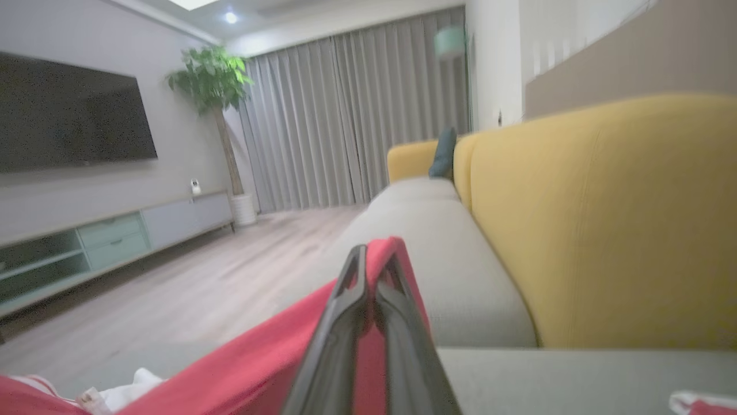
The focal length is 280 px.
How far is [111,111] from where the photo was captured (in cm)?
221.4

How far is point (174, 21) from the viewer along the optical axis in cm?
293.8

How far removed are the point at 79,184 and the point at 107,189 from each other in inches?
7.65

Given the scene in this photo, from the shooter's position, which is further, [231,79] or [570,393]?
[231,79]

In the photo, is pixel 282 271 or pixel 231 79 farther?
pixel 231 79

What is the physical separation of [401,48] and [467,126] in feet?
3.94

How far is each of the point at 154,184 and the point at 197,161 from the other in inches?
24.53

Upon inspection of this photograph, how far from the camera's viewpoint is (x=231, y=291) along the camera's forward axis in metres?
1.62

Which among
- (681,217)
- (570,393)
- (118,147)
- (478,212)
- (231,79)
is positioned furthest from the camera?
(231,79)

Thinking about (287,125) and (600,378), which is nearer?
(600,378)

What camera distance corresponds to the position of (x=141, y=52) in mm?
2565

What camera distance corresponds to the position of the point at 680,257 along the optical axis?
14.64 inches

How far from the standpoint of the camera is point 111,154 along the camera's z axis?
86.07 inches

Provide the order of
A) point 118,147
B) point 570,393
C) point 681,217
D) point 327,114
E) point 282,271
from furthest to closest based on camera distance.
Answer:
point 327,114, point 118,147, point 282,271, point 681,217, point 570,393

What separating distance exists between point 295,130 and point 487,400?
4.00 metres

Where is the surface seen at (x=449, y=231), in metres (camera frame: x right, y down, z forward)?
(0.267, 0.004, 0.936)

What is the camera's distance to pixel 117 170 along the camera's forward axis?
2.29m

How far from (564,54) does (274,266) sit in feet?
6.70

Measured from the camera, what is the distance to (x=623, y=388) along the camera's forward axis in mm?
288

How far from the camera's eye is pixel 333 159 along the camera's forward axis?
382.4cm

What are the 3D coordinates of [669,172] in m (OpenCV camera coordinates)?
(0.391, -0.076, 0.352)

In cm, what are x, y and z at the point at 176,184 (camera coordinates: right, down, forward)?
(-195.1, -46.7, 284.4)

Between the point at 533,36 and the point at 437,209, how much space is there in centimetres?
106.1
